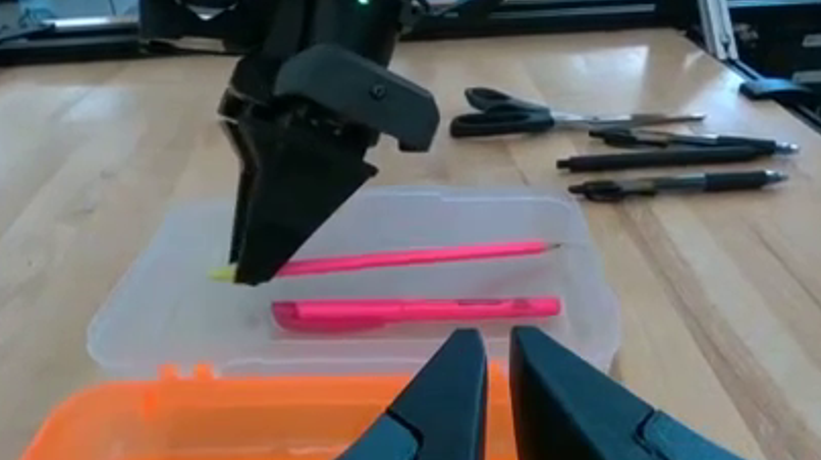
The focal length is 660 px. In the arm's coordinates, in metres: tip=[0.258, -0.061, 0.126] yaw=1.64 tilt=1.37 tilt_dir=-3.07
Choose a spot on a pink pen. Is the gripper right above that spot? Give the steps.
Pink pen: at (333, 316)
Spot straight below the gripper: below the image
Offset right in the image ≈ -0.056 m
Offset up in the image ≈ 0.158 m
Image right, in the arm's axes = (cos(yaw), sin(yaw)) = (cos(1.64), sin(1.64)) = (-0.069, 0.998)
Image up, in the arm's axes = (-sin(yaw), cos(yaw)) = (-0.998, -0.069)
Move = offset right · image right + offset up · image up = -0.056 · (-0.069, 0.998) + 0.158 · (-0.998, -0.069) = (-0.154, -0.067) m
Target = tip + move = (0.258, -0.061) + (-0.154, -0.067) = (0.104, -0.128) m
Length of the move = √((-0.154)² + (-0.067)²) = 0.168 m
Lined up (within 0.02 m)? 0.168 ≥ 0.02, so no
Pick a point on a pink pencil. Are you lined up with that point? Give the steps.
Pink pencil: at (473, 253)
Spot straight below the gripper: below the image
Offset right in the image ≈ 0.012 m
Offset up in the image ≈ 0.215 m
Image right, in the arm's axes = (cos(yaw), sin(yaw)) = (cos(1.64), sin(1.64)) = (-0.069, 0.998)
Image up, in the arm's axes = (-sin(yaw), cos(yaw)) = (-0.998, -0.069)
Move = offset right · image right + offset up · image up = 0.012 · (-0.069, 0.998) + 0.215 · (-0.998, -0.069) = (-0.215, -0.003) m
Target = tip + move = (0.258, -0.061) + (-0.215, -0.003) = (0.043, -0.064) m
Length of the move = √((-0.215)² + (-0.003)²) = 0.215 m
Lined up (within 0.02 m)? 0.215 ≥ 0.02, so no
